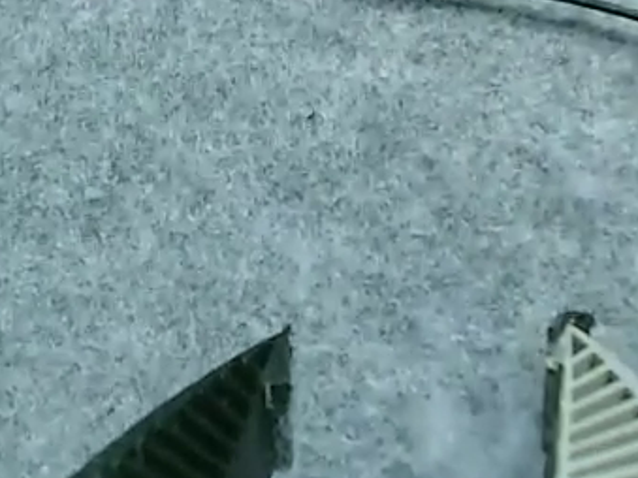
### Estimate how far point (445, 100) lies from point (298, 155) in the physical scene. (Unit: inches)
about 1.1 inches

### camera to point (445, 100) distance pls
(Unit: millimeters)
about 149 millimeters

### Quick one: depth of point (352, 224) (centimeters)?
about 15.2 centimeters

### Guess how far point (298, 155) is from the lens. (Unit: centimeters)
about 15.8 centimeters

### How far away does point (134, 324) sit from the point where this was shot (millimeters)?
about 166 millimeters

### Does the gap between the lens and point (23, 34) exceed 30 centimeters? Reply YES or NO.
NO

